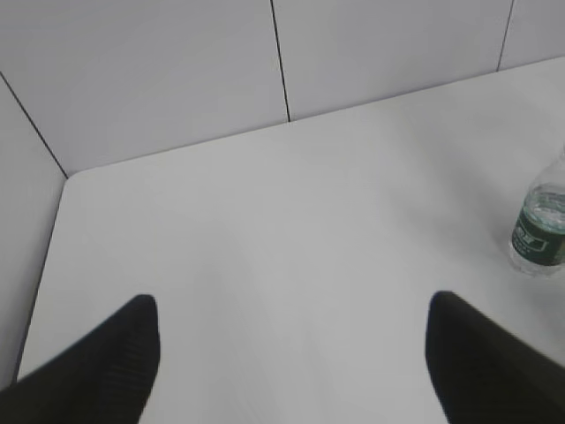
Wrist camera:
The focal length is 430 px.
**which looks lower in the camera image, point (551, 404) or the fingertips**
Point (551, 404) is lower in the camera image.

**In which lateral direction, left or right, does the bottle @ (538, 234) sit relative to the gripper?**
Relative to my fingers, the bottle @ (538, 234) is on my right.

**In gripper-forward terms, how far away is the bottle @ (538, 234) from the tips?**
The axial distance from the jaws to the bottle @ (538, 234) is 12.1 in.

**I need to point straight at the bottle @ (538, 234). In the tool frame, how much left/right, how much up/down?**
To line the gripper up with the bottle @ (538, 234) in its own frame, it should move 10.1 in to the right and 4.7 in down.

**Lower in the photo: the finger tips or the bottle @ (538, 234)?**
The finger tips are lower in the photo.

